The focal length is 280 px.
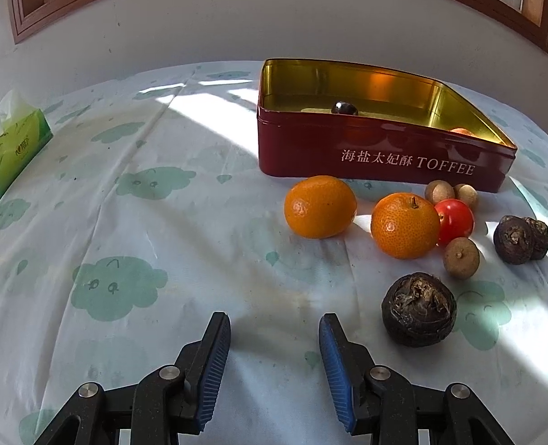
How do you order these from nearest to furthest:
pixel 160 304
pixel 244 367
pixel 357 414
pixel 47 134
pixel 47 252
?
pixel 357 414
pixel 244 367
pixel 160 304
pixel 47 252
pixel 47 134

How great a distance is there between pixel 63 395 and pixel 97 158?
223 mm

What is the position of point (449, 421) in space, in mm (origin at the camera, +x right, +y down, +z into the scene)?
(48, 52, 49)

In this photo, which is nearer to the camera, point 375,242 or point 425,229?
point 425,229

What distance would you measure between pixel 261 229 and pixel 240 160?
0.259 ft

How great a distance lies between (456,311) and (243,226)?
12.8 centimetres

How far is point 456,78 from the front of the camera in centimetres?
54.5

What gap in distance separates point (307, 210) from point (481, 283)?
0.123 m

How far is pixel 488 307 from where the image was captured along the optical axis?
0.415ft

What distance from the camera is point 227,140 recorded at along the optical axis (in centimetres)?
24.5

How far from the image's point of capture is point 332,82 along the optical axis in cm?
31.2

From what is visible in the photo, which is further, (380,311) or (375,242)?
(375,242)

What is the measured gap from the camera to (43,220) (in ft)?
0.583

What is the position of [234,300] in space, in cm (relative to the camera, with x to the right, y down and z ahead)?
(-2.0, 3.9, 13.4)

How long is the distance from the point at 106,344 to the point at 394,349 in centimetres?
14.5

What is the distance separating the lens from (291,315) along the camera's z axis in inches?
5.04

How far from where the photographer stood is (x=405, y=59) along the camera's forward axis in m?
0.535

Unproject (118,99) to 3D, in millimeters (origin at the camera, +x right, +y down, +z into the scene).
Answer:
(-248, -205, 366)

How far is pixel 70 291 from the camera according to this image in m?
0.133

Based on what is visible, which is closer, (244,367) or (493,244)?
(244,367)

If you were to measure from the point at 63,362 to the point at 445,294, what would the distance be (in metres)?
0.200

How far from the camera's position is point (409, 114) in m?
0.305

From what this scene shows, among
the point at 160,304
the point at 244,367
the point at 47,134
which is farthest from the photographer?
the point at 47,134
